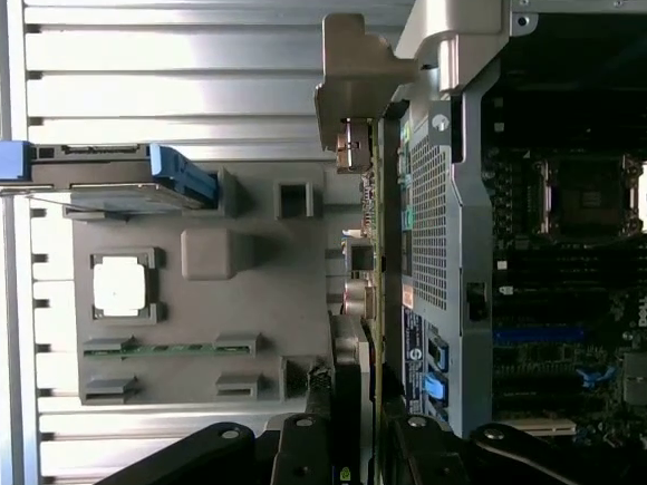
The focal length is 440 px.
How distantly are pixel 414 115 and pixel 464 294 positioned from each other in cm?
16.3

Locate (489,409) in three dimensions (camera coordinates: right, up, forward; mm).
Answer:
(87, -87, 224)

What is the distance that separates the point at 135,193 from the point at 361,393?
19.1cm

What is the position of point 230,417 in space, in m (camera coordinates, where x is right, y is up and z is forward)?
(-0.083, -0.157, 0.388)

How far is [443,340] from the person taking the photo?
25.7 cm

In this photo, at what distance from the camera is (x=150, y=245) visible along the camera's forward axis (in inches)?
15.08

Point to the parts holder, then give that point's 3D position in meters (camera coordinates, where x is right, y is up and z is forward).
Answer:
(200, 308), at (-0.108, -0.058, 0.385)

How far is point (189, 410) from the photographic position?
389 millimetres

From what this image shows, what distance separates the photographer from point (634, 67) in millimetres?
323

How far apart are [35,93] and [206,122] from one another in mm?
153

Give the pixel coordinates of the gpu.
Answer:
[357,365]

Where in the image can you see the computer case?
[427, 230]

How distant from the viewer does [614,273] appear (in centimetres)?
37.5

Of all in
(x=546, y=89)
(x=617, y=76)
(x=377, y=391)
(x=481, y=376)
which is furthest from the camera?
(x=546, y=89)

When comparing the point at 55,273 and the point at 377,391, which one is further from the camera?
the point at 55,273

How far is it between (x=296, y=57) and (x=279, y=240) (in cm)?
16.2

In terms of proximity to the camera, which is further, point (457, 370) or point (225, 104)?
point (225, 104)

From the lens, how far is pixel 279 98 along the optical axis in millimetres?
392

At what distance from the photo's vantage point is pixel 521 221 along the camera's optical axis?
1.226 feet

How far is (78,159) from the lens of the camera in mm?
235
